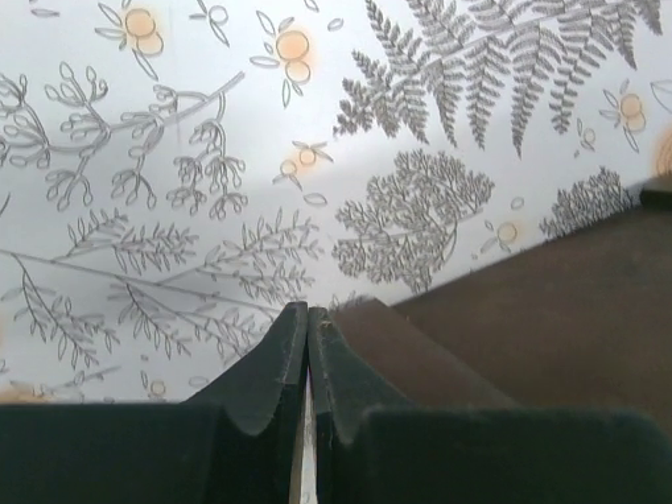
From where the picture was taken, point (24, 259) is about 191 mm away.
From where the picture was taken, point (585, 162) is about 237 mm away.
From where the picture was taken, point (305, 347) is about 110 mm away.
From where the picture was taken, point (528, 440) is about 33 mm away.
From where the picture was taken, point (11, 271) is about 190 mm away.
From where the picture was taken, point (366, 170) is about 215 mm away.
